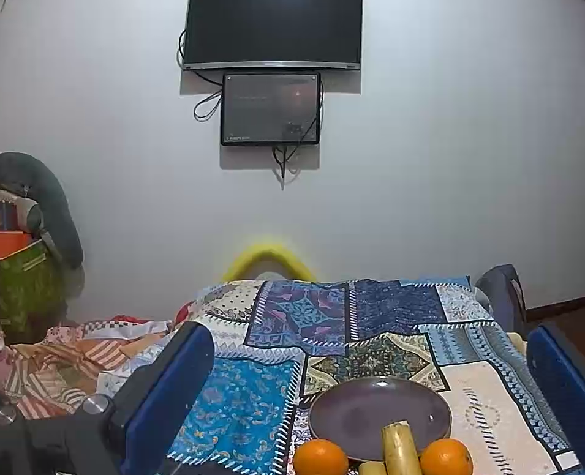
camera to the spot at pixel 384,305 longer than camera to the patchwork cloth @ 247,392? Answer yes or no.

yes

camera to the spot at pixel 372,246 longer than camera to the purple plate @ 363,411? Answer yes or no.

yes

camera to the spot at pixel 538,313 longer than camera to the spot at pixel 160,22? Answer yes or no.

yes

camera to the TV @ 271,22 longer than camera to the spot at pixel 115,285? Answer yes or no.

no

camera to the spot at pixel 121,327 longer than camera to the spot at pixel 141,0? Answer yes or no.

no

